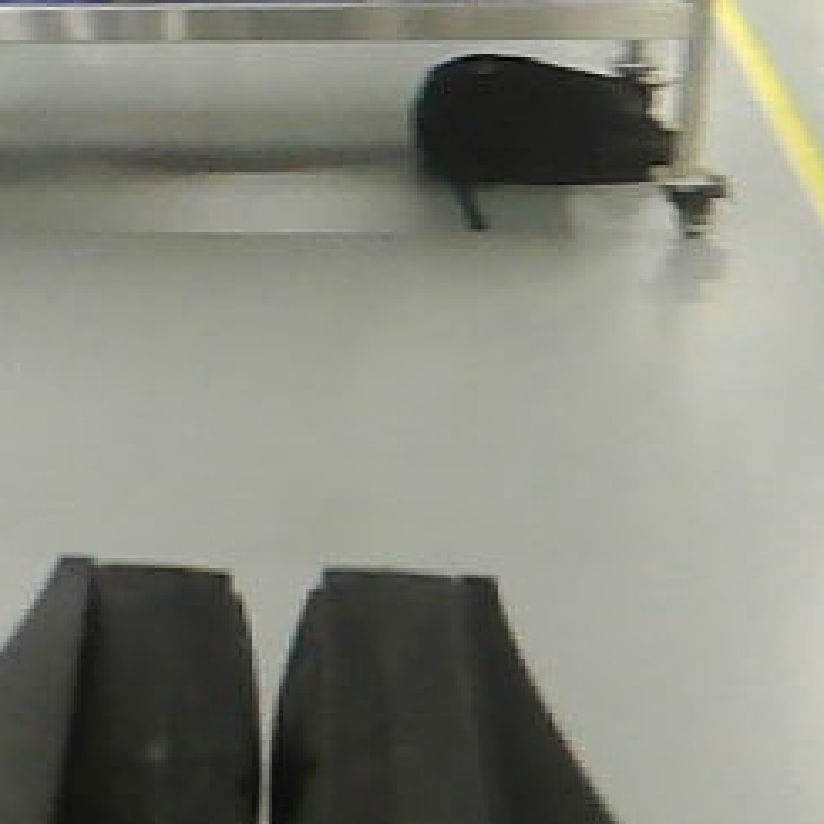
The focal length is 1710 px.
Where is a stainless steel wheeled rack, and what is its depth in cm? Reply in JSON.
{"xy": [267, 25], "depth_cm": 269.2}
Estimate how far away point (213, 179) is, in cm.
305.0
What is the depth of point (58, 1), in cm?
277.9
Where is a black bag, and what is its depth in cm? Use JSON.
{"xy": [533, 126], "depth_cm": 300.3}
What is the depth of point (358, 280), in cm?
261.1
